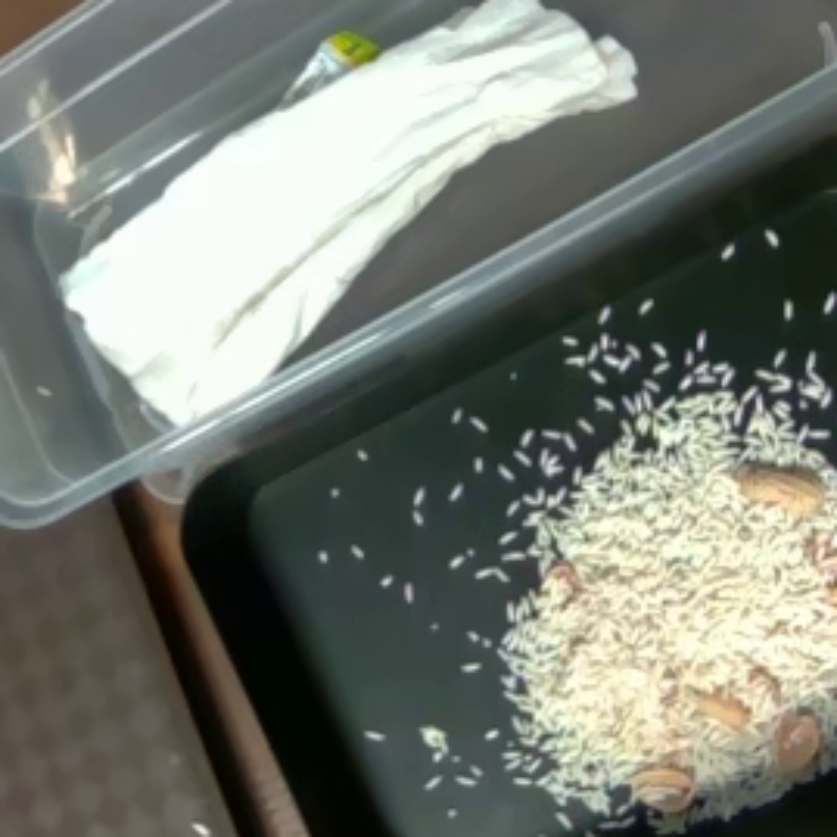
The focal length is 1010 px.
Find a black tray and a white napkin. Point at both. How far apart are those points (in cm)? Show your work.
Black tray: at (343, 651), depth ≈ 36.5 cm
White napkin: at (197, 294), depth ≈ 35.0 cm
Gap in the image plane ≈ 13.9 cm
Depth gap = 36.5 − 35.0 = 1.5 cm
Straight-line distance = √(gap in the image plane² + depth gap²) = √(13.9² + 1.5²) = 14.0 cm
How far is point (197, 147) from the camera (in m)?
0.371
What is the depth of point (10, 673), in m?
0.396
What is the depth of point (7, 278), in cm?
35.2
